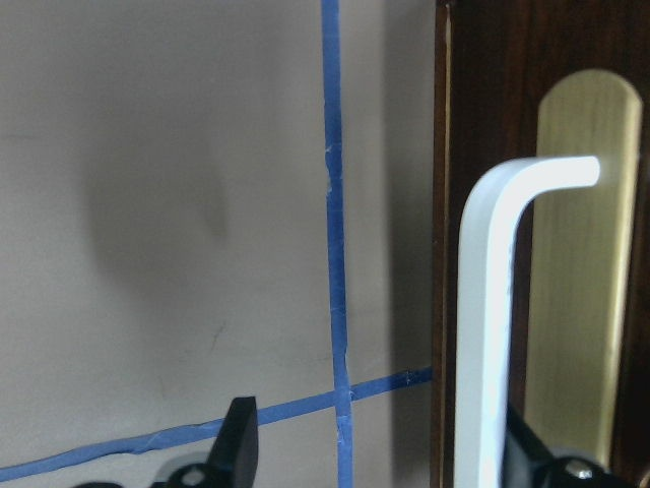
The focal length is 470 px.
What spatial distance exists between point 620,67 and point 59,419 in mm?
275

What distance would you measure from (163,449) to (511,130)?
235 mm

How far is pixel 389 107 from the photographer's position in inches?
10.42

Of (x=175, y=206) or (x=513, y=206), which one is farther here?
(x=175, y=206)

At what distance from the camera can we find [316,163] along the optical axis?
254mm

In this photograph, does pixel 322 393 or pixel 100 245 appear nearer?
pixel 100 245

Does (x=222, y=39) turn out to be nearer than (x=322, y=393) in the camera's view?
Yes

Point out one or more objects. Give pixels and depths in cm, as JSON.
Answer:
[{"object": "white handle", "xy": [489, 337], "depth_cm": 12.1}]

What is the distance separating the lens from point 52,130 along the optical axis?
0.21 meters

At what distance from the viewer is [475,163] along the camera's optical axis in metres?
0.24

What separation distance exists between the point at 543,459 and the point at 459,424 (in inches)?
1.01

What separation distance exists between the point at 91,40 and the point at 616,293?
224 mm

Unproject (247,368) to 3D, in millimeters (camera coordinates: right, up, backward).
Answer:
(-44, -68, -260)

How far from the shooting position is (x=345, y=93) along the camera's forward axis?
0.25 m

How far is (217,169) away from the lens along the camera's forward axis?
0.24 metres

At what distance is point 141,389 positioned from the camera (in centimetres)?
24.0

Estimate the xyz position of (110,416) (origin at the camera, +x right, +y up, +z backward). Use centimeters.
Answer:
(-10.9, -8.6, -23.7)

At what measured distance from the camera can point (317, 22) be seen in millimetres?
242
